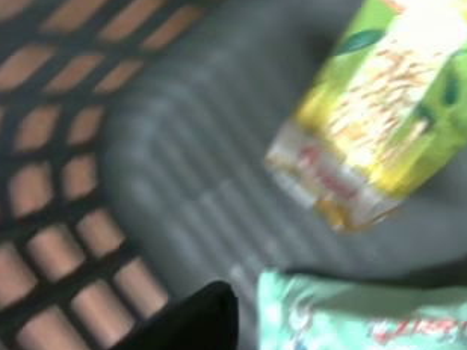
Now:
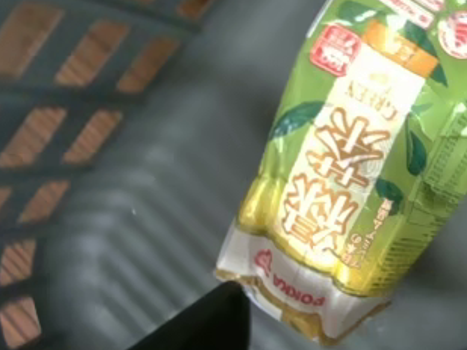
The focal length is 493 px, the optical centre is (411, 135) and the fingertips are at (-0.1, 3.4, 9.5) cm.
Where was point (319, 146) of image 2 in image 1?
[375, 67]
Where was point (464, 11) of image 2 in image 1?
out of view
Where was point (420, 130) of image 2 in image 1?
[458, 70]
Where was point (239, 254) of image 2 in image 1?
[290, 146]
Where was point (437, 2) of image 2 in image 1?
out of view
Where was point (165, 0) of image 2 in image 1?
out of view
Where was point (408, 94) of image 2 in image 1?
[456, 38]
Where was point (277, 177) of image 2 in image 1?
[334, 87]
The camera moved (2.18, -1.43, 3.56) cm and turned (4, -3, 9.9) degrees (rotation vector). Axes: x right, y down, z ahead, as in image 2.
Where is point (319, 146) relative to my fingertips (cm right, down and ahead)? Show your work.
In image 1: (375, 67)
Lens distortion: small
With the camera's turn undone = (375, 67) rotated by (-4, 3, -9.9) degrees = (393, 107)
Disparity in x = 393 - 319 = 74 px
Pixels from centre = 393 - 411 = -18 px
Depth = (focal length * move right - pixels from centre * move ahead) / disparity = (493 * 2.18 - (-18) * 3.56) / 74 = (1074.74 - (-64.08)) / 74 = 1138.82 / 74 = 15.4 cm
Right of the camera = (x - centre x) * depth / focal length = (319 - 411) * 15.4 / 493 = -2.9 cm
Down from the camera = (y - centre y) * depth / focal length = (146 - 135) * 15.4 / 493 = 0.3 cm
Offset = (right, down, depth) - fingertips = (-2.9, 0.3, 15.4) - (-0.1, 3.4, 9.5) = (-2.8, -3.1, 5.9) cm
Would the fingertips close on that exact spot? no
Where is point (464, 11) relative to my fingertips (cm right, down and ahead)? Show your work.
In image 1: out of view, so can't triangulate
Depth by eye ≈ 14.5 cm
Right of the camera = (x - centre x) * depth / focal length = (464 - 411) * 14.5 / 493 = 1.6 cm
Down from the camera = (y - centre y) * depth / focal length = (11 - 135) * 14.5 / 493 = -3.6 cm
Offset = (right, down, depth) - fingertips = (1.6, -3.6, 14.5) - (-0.1, 3.4, 9.5) = (1.7, -7.0, 5.0) cm
Would the fingertips close on that exact spot? no
